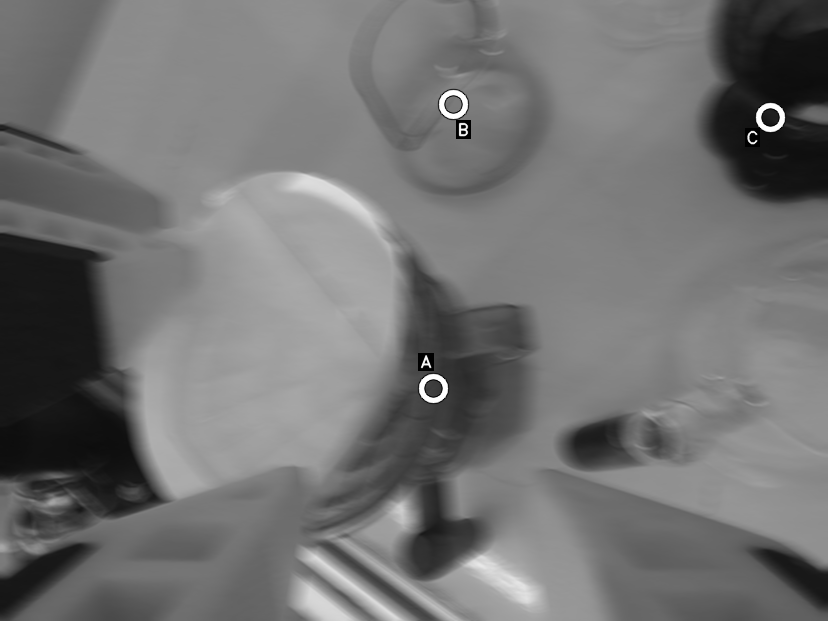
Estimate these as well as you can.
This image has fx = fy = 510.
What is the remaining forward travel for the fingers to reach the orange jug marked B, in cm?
~30.7 cm

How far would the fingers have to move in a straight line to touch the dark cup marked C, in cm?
~20.5 cm

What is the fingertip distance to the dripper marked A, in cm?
~4.7 cm

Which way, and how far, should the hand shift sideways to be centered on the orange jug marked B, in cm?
Right by 2.4 cm

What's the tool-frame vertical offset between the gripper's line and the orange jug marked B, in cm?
Up by 4.2 cm

